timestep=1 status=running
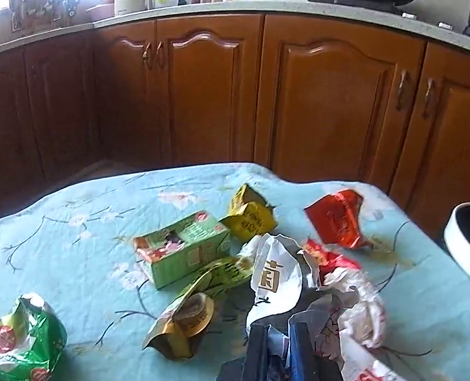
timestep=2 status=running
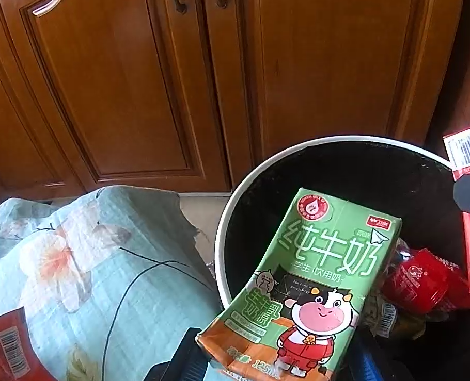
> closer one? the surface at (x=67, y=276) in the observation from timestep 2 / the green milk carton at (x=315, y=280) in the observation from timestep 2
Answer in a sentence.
That would be the green milk carton at (x=315, y=280) in the observation from timestep 2.
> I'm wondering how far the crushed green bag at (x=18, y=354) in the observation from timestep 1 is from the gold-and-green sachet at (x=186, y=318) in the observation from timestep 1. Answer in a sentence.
It comes to 14 centimeters.
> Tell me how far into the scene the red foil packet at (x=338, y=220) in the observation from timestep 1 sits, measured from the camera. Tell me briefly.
Close to 33 centimeters.
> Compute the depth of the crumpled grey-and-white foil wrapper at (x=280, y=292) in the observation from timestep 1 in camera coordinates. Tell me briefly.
14 centimeters or so.
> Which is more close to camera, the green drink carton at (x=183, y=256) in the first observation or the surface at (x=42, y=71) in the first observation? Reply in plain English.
Should be the green drink carton at (x=183, y=256) in the first observation.
